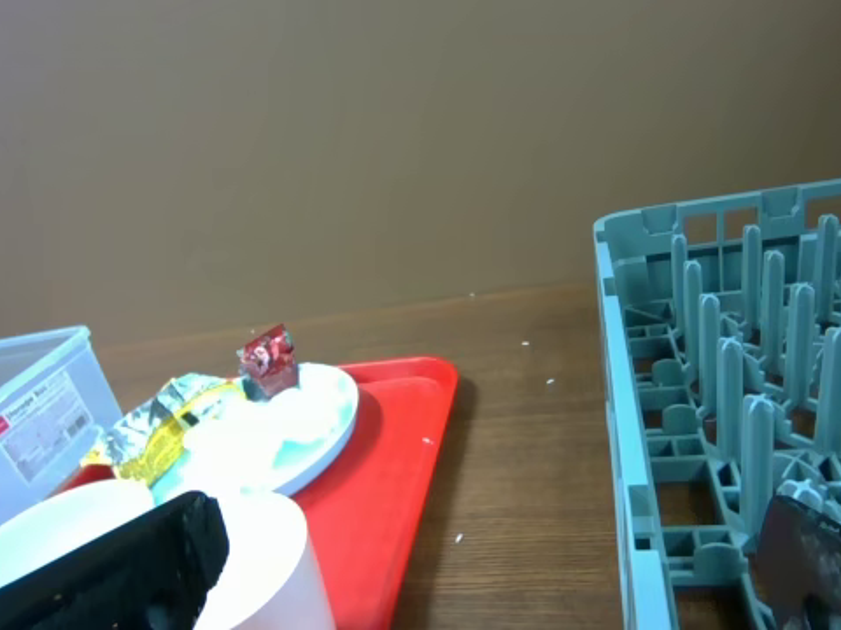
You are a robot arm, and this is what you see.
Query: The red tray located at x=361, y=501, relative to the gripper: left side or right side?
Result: left
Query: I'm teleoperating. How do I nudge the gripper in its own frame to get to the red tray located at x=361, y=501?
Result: 84 mm to the left, 198 mm down, 218 mm forward
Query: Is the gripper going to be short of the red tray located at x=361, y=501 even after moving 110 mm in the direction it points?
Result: yes
